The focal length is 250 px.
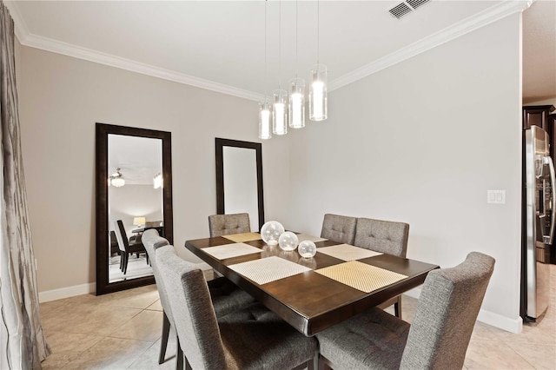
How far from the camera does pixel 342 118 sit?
140 inches

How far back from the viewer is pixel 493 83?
2.18m

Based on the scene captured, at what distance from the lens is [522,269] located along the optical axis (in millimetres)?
2133

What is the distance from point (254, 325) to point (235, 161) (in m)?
2.82

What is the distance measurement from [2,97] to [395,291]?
8.28 ft

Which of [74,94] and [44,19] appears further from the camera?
[74,94]

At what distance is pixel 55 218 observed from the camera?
2643mm

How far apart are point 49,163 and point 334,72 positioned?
135 inches

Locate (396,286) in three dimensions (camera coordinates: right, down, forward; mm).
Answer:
(553, 472, 1176)

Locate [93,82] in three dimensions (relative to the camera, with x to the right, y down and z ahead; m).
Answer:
(-2.08, -1.15, 2.84)

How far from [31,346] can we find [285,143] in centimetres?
376

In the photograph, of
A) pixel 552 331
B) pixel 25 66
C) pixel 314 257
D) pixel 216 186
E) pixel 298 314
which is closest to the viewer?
pixel 298 314

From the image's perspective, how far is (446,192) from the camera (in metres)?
2.48

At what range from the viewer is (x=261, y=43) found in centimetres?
265

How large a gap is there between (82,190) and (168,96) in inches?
59.7

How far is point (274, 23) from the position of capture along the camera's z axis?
7.63ft

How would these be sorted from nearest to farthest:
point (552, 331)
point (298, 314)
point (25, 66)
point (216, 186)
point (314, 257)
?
point (298, 314) < point (314, 257) < point (552, 331) < point (25, 66) < point (216, 186)

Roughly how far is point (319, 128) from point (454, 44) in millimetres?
1911

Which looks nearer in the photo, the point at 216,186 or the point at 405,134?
the point at 405,134

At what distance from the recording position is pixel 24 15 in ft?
7.20

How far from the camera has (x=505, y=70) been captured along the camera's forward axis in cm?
211

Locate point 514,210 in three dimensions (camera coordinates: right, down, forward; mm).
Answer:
(1930, 209, 2057)
